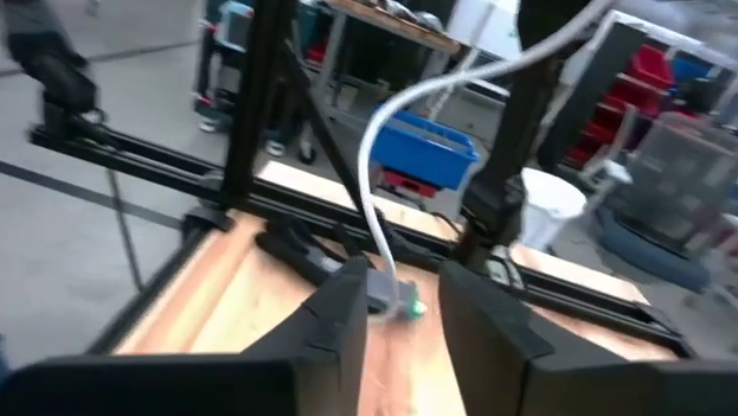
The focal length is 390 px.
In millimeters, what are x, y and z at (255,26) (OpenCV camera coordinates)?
(-126, -201, 424)

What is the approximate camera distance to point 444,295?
0.314 ft

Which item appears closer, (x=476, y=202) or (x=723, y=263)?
(x=476, y=202)

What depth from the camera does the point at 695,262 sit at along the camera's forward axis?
1824mm

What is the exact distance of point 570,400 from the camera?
0.161 ft

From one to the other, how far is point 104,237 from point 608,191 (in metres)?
2.33

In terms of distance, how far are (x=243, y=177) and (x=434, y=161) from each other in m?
1.51

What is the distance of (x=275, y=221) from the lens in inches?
20.39

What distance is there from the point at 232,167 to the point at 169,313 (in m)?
0.21

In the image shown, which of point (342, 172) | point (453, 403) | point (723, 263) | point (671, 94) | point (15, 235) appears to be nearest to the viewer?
point (453, 403)

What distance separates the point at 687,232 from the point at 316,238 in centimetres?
223.7

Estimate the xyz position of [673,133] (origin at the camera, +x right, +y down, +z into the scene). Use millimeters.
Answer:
(1563, -383, 1955)

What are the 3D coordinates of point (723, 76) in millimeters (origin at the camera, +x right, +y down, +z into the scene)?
(3504, -1301, 3778)

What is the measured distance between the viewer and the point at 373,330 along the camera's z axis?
432 mm

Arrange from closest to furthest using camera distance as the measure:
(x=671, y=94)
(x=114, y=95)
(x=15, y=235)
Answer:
(x=15, y=235) < (x=114, y=95) < (x=671, y=94)

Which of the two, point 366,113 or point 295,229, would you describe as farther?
point 366,113

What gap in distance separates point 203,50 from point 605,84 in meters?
3.60

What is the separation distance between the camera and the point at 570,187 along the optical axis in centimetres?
177.1

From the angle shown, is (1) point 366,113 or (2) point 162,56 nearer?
(1) point 366,113

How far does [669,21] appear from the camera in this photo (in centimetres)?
431.2

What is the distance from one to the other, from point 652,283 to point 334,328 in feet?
7.49

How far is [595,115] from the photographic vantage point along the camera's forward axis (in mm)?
3934

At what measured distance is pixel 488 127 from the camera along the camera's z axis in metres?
4.84
